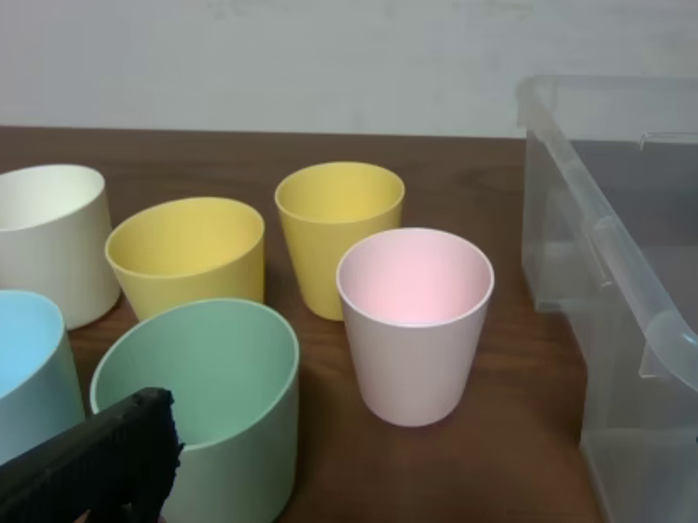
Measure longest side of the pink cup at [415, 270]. Around 10.0 centimeters.
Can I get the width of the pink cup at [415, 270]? Around 6.6 centimeters.
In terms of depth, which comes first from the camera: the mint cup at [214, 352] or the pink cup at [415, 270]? The mint cup.
